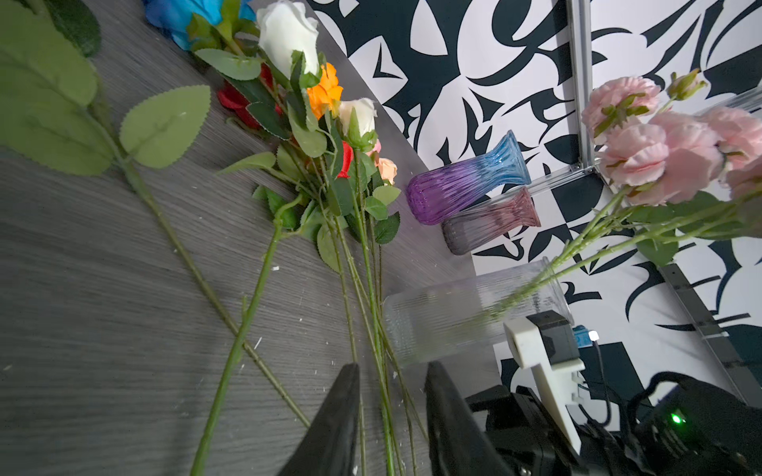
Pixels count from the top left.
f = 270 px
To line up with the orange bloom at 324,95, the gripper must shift left.
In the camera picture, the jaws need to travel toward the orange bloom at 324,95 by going up.
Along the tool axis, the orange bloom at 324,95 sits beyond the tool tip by 28.3 cm.
